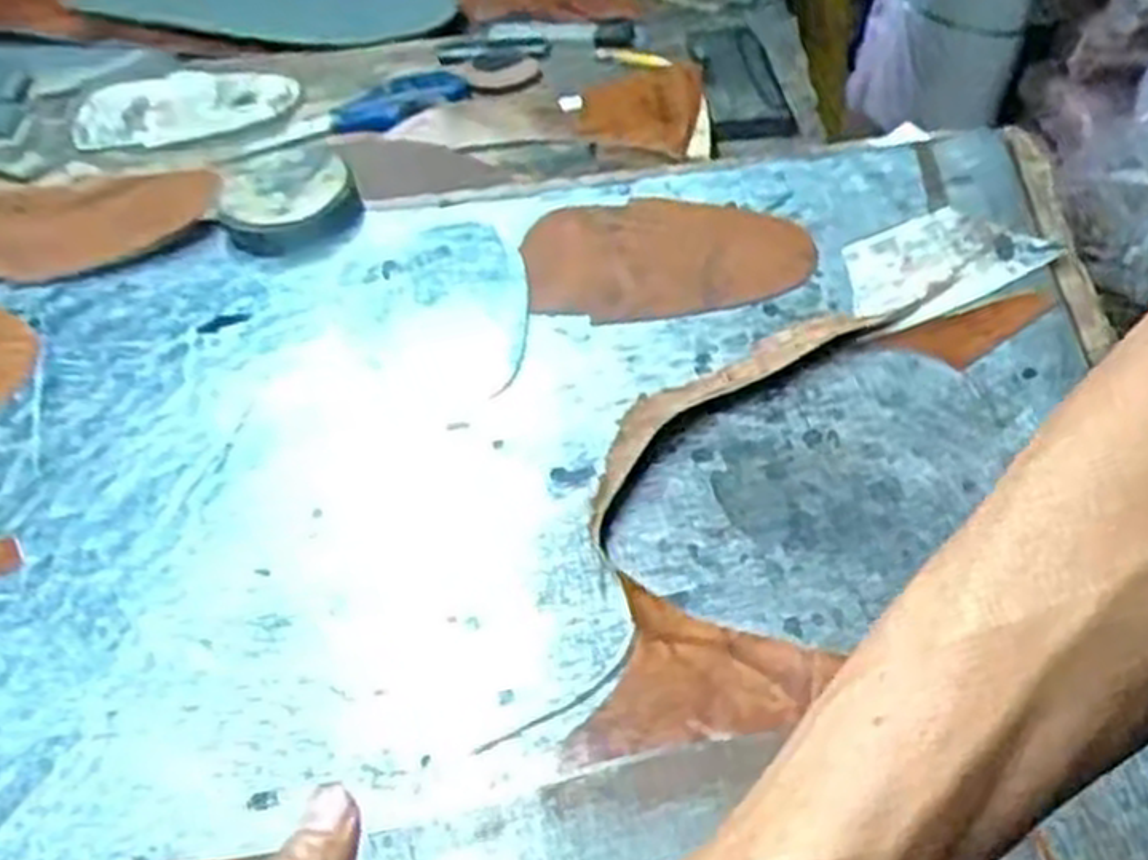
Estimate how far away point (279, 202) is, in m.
0.69
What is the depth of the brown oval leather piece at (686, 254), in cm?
66.2
